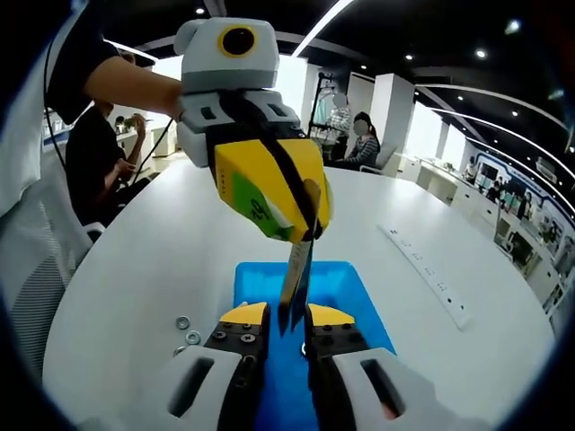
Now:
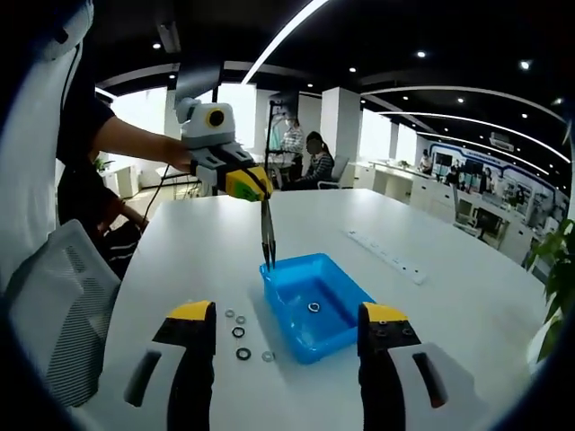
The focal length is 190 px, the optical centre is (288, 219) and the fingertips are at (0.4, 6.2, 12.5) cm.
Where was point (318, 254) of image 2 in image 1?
[341, 263]
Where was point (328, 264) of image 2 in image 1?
[351, 281]
